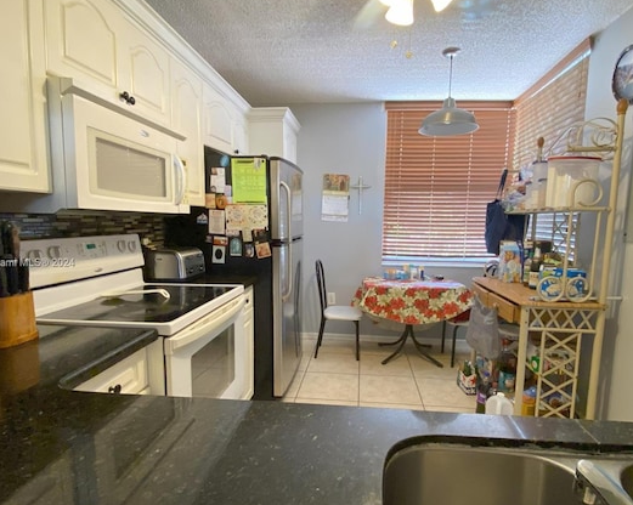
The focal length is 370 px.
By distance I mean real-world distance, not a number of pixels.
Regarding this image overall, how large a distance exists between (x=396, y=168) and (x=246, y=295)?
7.29 ft

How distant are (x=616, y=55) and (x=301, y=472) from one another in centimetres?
275

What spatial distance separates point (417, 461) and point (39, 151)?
142 centimetres

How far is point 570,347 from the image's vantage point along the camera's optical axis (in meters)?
2.28

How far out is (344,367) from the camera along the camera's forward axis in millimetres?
3228

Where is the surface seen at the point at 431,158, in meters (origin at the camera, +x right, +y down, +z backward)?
(1.13, -0.92, -3.71)

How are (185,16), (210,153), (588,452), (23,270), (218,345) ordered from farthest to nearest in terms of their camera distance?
1. (210,153)
2. (185,16)
3. (218,345)
4. (23,270)
5. (588,452)

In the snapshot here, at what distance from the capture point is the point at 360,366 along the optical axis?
326 cm

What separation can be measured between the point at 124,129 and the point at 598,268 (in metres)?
2.62

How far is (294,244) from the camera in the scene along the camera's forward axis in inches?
112

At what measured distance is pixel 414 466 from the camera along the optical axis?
691 millimetres

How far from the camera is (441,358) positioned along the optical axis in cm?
348

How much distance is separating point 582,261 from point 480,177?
150 cm

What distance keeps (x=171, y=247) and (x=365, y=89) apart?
211cm

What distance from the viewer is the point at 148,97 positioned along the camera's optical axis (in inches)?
71.5

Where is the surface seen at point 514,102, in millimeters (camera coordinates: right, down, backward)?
(1843, -1393, -3565)

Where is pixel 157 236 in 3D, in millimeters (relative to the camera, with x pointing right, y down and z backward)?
(-1053, -105, -2454)

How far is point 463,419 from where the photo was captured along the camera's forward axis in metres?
0.75

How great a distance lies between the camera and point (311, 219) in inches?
148

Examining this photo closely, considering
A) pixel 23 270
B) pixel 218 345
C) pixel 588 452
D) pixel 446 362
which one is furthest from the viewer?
pixel 446 362

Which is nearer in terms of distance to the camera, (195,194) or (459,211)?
(195,194)

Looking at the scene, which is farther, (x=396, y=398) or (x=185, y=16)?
(x=396, y=398)
